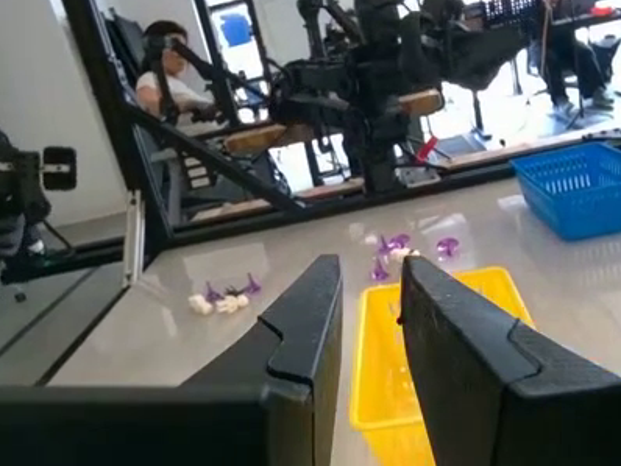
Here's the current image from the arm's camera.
If this photo were cropped to just its left half, would most of the orange basket near x=408, y=455 survive the crop?
No
Is it true that the part of the orange basket near x=408, y=455 is anywhere but the left half of the image?
Yes
